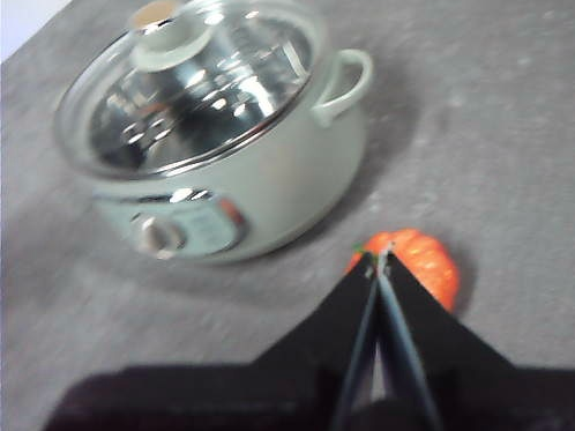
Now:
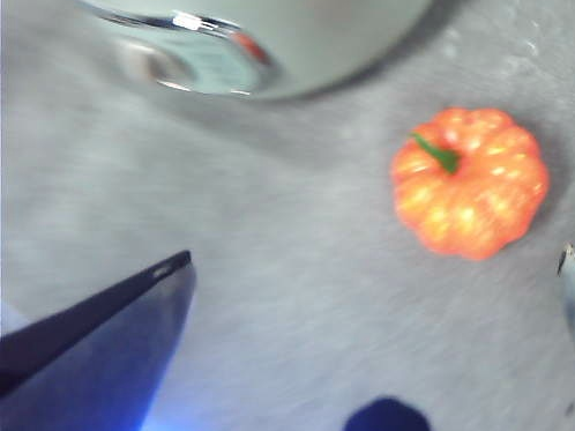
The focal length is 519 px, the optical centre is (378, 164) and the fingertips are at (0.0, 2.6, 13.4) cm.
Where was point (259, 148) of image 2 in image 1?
[237, 302]
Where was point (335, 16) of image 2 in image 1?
[288, 183]
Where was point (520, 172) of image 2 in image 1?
[433, 263]
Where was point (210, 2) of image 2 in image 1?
[200, 178]
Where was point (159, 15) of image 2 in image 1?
[162, 192]
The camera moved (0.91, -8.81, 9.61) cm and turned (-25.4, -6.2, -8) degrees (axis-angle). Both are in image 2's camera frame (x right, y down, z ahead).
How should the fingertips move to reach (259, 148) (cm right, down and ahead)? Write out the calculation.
In image 1: (237, 302)
Lens distortion: small
Without the rotation = (237, 302) rotated by (25.4, 6.2, 8) degrees = (296, 51)
Disparity in y = 51 - 148 = -97 px
Pixels from centre = 51 - 164 = -113 px
Depth = (focal length * move down - pixels from centre * move ahead) / disparity = (519 * (-8.81) - (-113) * 9.61) / (-97) = (-4572.39 - (-1085.93)) / (-97) = -3486.46 / (-97) = 35.9 cm
Right of the camera = (x - centre x) * depth / focal length = (259 - 378) * 35.9 / 519 = -8.2 cm
Down from the camera = (y - centre y) * depth / focal length = (148 - 164) * 35.9 / 519 = -1.1 cm
From the fingertips = (right, down, depth) - fingertips = (-8.2, -1.1, 35.9) - (0.0, 2.6, 13.4) = (-8.2, -3.7, 22.5) cm
Between the fingers? no
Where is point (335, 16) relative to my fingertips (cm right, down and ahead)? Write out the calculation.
In image 1: (288, 183)
Lens distortion: small
Without the rotation = (288, 183) rotated by (25.4, 6.2, 8) degrees = (355, -68)
Disparity in y = -68 - 16 = -84 px
Pixels from centre = -68 - 164 = -232 px
Depth = (focal length * move down - pixels from centre * move ahead) / disparity = (519 * (-8.81) - (-232) * 9.61) / (-84) = (-4572.39 - (-2229.52)) / (-84) = -2342.87 / (-84) = 27.9 cm
Right of the camera = (x - centre x) * depth / focal length = (335 - 378) * 27.9 / 519 = -2.3 cm
Down from the camera = (y - centre y) * depth / focal length = (16 - 164) * 27.9 / 519 = -8.0 cm
From the fingertips = (right, down, depth) - fingertips = (-2.3, -8.0, 27.9) - (0.0, 2.6, 13.4) = (-2.3, -10.6, 14.5) cm
Between the fingers? no
